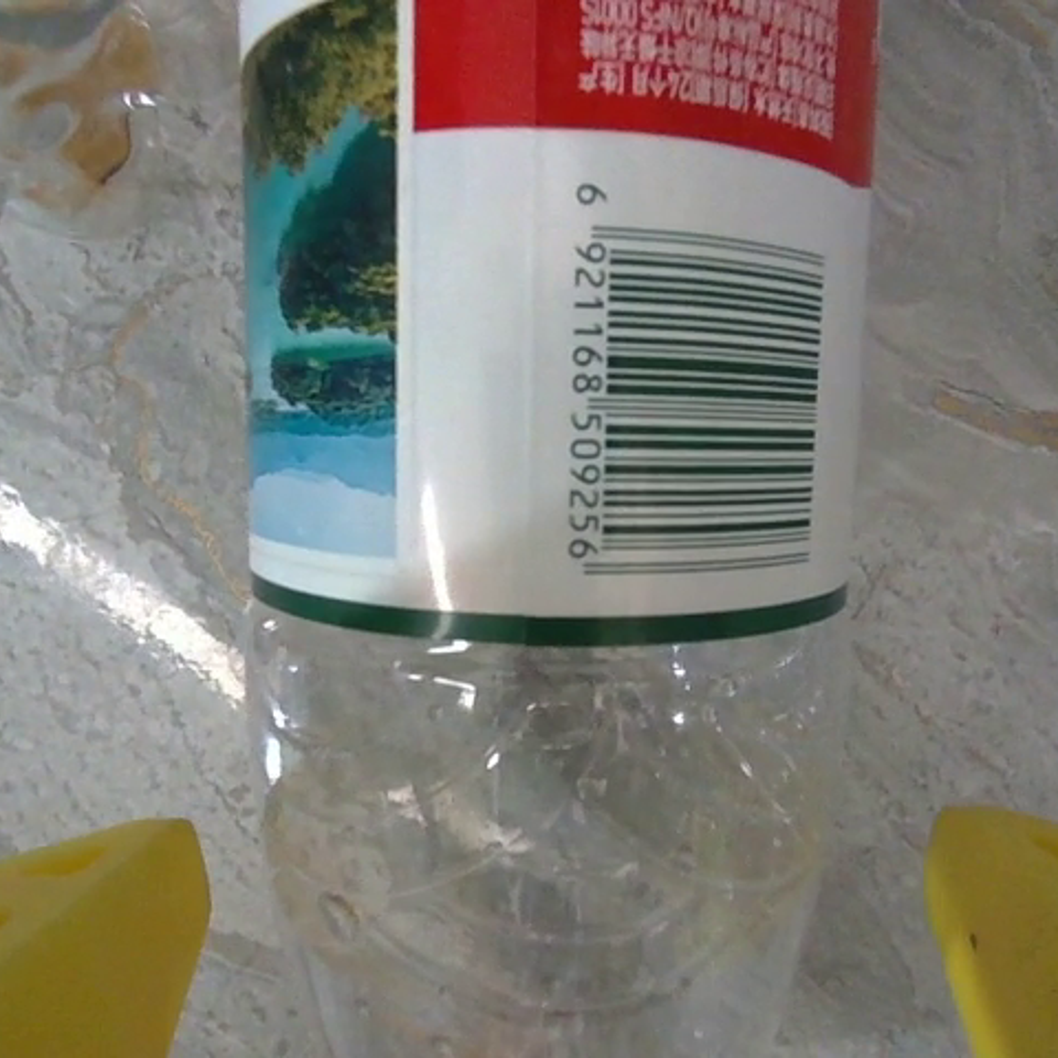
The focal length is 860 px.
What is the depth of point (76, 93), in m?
0.120
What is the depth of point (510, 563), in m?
0.065
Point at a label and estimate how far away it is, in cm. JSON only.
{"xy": [556, 236], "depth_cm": 6.1}
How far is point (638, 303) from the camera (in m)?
0.062
